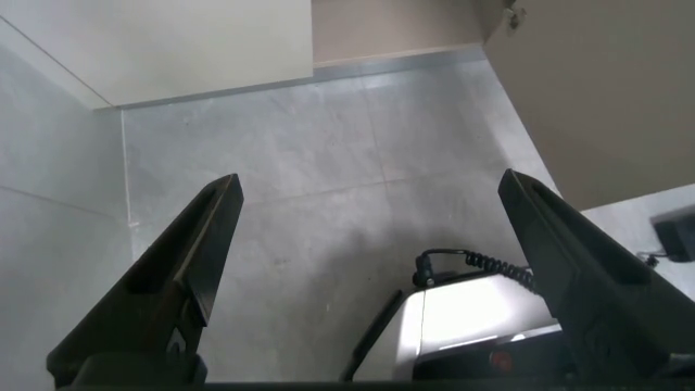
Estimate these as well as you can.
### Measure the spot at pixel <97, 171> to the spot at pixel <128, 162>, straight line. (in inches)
Approx. 4.1in.

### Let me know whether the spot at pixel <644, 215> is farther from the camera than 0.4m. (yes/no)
Yes.

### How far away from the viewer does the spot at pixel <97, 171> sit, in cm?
Approx. 65.0cm.

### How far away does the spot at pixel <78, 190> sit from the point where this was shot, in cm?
Approx. 58.8cm.

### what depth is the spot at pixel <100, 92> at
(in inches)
Approx. 22.6in.

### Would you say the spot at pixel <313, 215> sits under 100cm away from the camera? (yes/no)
Yes.

